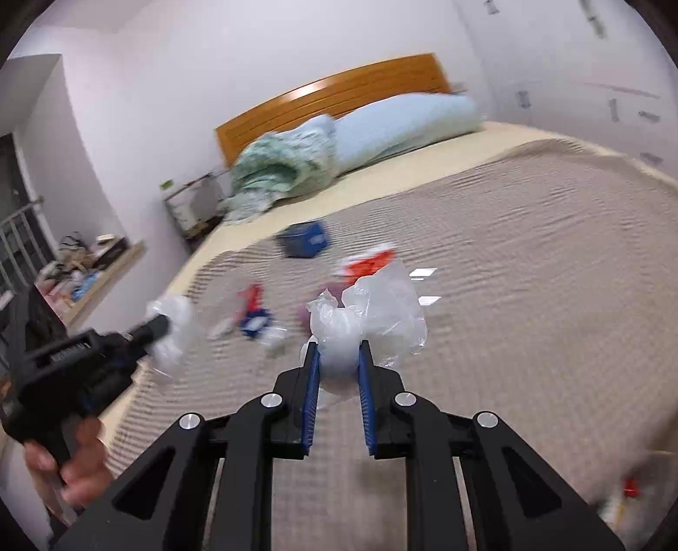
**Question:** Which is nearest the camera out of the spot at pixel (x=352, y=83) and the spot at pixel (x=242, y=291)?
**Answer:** The spot at pixel (x=242, y=291)

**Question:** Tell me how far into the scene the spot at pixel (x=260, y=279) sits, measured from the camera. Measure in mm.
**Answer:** 570 mm

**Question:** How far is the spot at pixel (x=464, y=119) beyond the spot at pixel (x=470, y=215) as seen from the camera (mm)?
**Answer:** 601 mm

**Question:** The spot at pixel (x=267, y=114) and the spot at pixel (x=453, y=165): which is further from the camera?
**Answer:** The spot at pixel (x=267, y=114)

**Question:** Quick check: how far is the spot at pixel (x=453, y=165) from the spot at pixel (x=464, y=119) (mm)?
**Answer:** 586 mm

